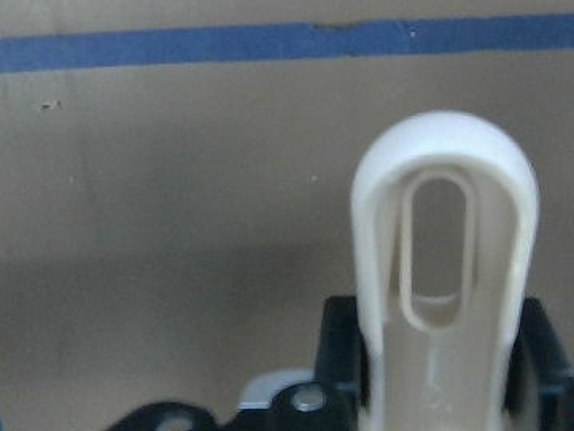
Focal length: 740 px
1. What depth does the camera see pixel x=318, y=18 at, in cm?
The depth is 20.1 cm.
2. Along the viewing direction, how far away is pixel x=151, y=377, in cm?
Its depth is about 24.3 cm.
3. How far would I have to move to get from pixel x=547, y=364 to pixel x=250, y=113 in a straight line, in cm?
Straight line: 11.8 cm.
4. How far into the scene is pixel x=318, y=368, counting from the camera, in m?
I'd estimate 0.125 m.
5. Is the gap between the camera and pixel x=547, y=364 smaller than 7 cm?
No.
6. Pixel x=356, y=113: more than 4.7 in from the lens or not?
Yes.
